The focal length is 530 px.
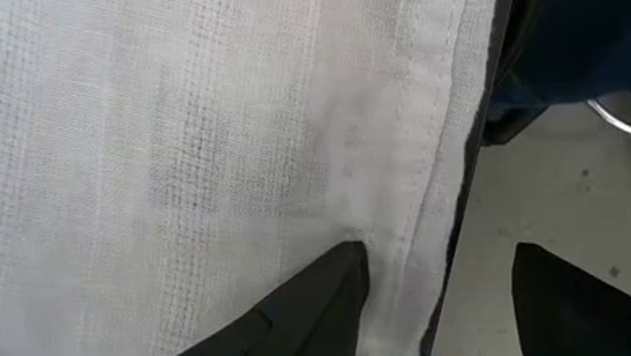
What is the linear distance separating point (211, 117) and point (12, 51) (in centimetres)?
4.1

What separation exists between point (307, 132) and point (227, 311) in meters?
0.041

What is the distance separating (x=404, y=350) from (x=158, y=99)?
0.238 ft

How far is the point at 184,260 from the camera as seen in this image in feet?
0.362

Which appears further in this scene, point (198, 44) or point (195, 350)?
point (198, 44)

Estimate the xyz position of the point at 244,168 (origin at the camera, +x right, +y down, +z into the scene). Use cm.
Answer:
(-1.4, -0.2, 10.8)

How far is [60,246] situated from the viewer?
0.113 meters

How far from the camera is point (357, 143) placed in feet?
0.356

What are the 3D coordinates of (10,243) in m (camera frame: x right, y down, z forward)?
(-0.061, 0.013, 0.113)

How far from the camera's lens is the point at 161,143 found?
0.109m

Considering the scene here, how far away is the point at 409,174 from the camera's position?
106 mm

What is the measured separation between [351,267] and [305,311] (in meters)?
0.020

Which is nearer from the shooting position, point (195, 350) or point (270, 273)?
point (195, 350)

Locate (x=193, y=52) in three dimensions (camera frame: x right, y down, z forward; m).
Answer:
(-0.024, -0.025, 0.108)

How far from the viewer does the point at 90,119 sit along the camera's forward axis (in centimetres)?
11.1

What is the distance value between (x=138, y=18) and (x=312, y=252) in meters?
0.059

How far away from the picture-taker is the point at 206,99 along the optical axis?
108 millimetres

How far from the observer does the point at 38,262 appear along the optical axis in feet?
0.372

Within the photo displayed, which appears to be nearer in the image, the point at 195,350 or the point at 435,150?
the point at 195,350

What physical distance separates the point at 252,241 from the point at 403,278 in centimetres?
3.2

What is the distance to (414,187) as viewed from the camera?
106mm
